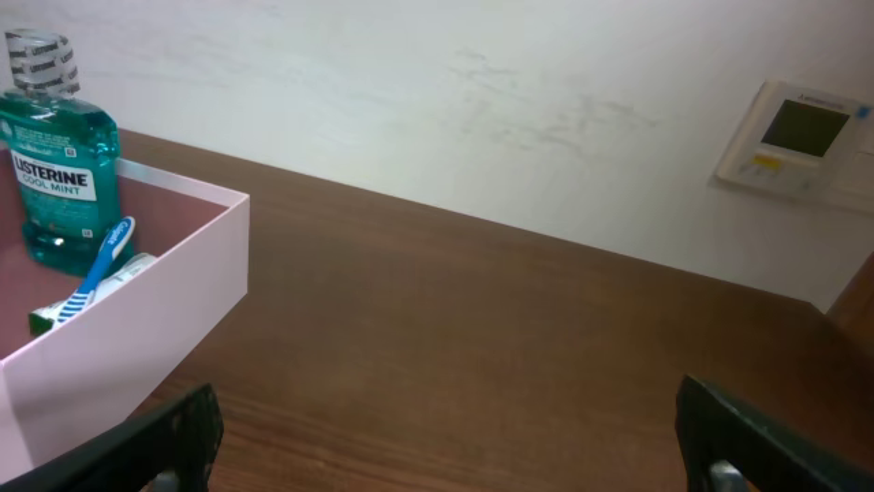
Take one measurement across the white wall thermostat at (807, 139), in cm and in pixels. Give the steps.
Real size: about 12.8 cm
Endpoints: (793, 197), (819, 92)
Apparent size = sqrt((819 - 793)^2 + (197 - 92)^2) = 108 px
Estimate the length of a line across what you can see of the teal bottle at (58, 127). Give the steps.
Real size: about 17.1 cm
Endpoints: (57, 36), (62, 270)
Apparent size = sqrt((62 - 57)^2 + (270 - 36)^2) = 234 px
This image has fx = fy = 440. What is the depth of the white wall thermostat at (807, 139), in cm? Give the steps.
Distance = focal length * real size / apparent size = 440 * 12.8 / 108 = 52.1 cm
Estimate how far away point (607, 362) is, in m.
0.407
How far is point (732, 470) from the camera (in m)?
0.071
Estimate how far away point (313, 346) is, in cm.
33.8
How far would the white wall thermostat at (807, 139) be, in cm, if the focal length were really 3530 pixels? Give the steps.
Distance = focal length * real size / apparent size = 3530 * 12.8 / 108 = 418.4 cm
